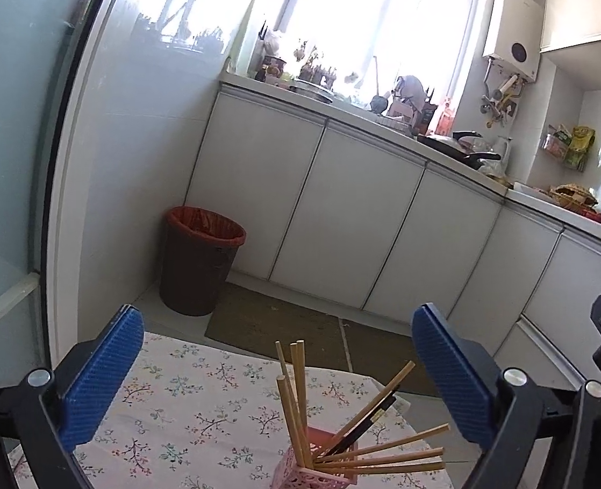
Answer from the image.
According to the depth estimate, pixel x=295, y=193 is 117.2 centimeters from the camera.
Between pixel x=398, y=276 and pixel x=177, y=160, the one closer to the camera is pixel x=177, y=160.
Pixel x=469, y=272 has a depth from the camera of 128.0 centimeters.
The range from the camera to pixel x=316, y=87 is 151.1 centimeters.
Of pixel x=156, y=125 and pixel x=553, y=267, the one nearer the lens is pixel x=156, y=125.
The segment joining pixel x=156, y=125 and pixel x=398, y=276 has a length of 102.5 centimeters.
